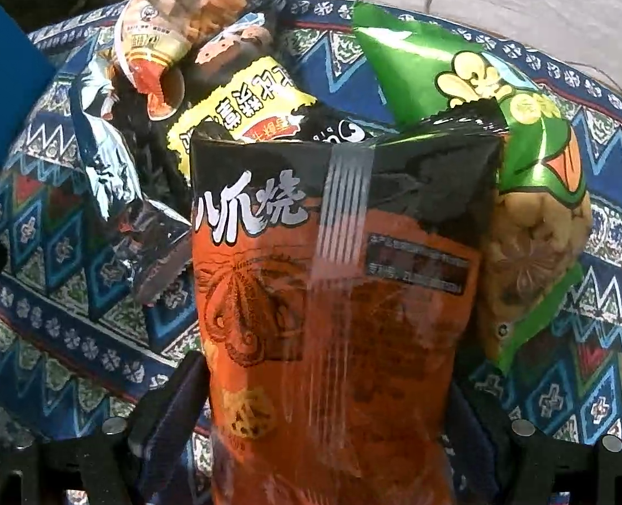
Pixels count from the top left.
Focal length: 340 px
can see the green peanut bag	Yep.
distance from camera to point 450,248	3.0 inches.
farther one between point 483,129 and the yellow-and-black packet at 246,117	The yellow-and-black packet at 246,117.
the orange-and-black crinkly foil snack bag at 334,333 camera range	2.9 inches.
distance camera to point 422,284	3.0 inches.
